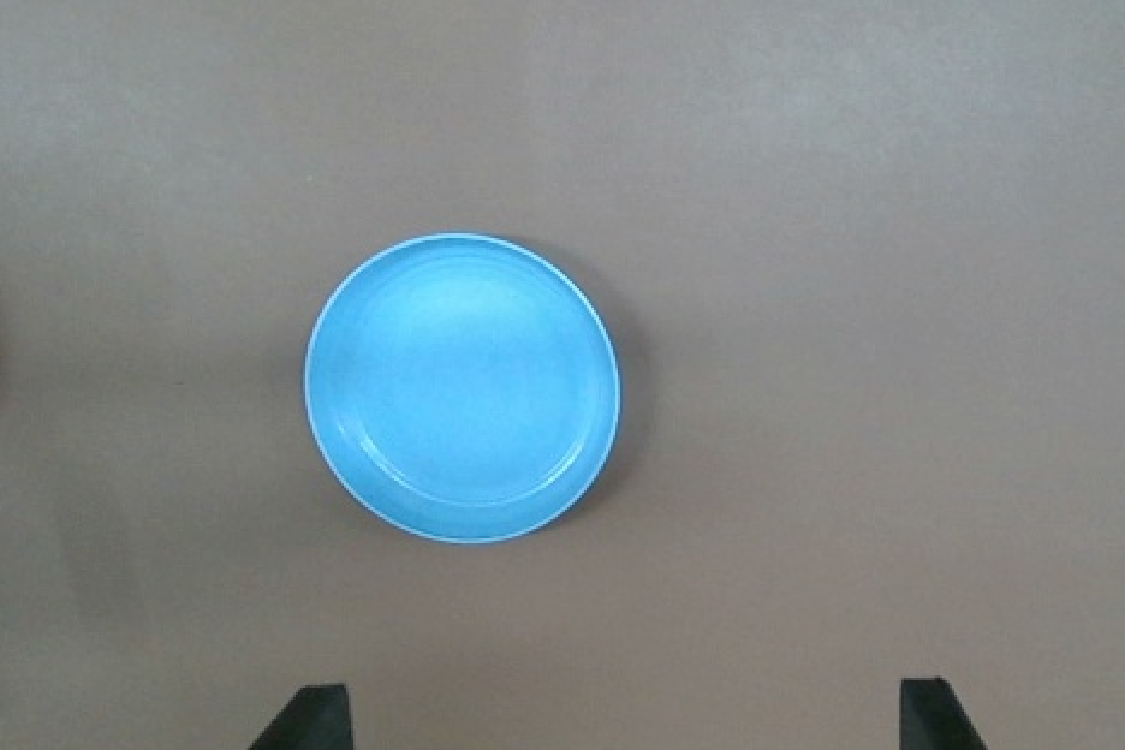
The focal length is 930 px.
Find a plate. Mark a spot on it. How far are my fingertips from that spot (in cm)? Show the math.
Where the fingertips would meet: pixel (627, 698), depth ≈ 16.4 cm
Plate: pixel (460, 373), depth ≈ 58.9 cm
Ahead = object depth − fingertip depth = 58.9 − 16.4 = 42.5 cm
Right of the fingertips ≈ -13.3 cm
Down from the fingertips ≈ -5.1 cm
Distance = √(ahead² + right² + down²) = √(42.5² + (-13.3)² + (-5.1)²) = 44.8 cm
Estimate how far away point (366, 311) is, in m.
0.577
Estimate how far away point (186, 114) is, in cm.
57.2
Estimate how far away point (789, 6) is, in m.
0.553
